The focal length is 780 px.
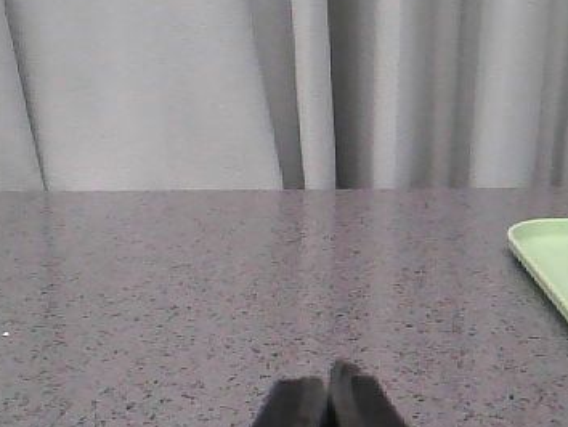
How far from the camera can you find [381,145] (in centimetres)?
65.1

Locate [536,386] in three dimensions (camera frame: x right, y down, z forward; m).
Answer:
(0.107, 0.073, 0.326)

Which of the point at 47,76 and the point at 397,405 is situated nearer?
the point at 397,405

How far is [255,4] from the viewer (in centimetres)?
62.6

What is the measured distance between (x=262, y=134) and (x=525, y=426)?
39.3 centimetres

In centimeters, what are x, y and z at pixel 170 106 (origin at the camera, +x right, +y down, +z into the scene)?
(-9.0, -8.5, 63.8)

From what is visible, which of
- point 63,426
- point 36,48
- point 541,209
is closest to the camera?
point 63,426

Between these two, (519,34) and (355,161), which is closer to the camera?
(519,34)

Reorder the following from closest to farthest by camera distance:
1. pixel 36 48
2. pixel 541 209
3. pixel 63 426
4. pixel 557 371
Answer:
pixel 63 426 < pixel 557 371 < pixel 541 209 < pixel 36 48

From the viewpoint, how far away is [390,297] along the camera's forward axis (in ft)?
1.39

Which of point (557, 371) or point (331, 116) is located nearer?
point (557, 371)

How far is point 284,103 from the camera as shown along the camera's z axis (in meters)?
0.65

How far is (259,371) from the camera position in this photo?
347mm

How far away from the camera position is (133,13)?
61.7 centimetres

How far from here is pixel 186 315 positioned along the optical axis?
41.0 centimetres

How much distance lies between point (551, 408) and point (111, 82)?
0.44 meters

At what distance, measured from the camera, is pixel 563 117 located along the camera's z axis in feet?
2.19

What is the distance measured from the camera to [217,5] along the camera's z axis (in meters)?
0.61

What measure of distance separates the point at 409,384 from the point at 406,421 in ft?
0.10

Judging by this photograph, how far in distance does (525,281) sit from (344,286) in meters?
0.10

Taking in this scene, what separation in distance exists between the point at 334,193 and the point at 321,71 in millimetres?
97

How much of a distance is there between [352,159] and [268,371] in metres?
0.34

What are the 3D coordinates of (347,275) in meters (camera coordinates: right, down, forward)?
(0.037, 0.036, 0.460)
